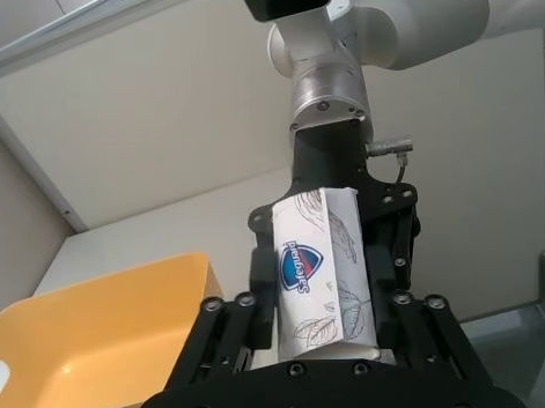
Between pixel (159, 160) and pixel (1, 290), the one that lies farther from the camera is pixel (159, 160).
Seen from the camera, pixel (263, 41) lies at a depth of eighty-three centimetres.
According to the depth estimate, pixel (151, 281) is sixty centimetres from the camera.
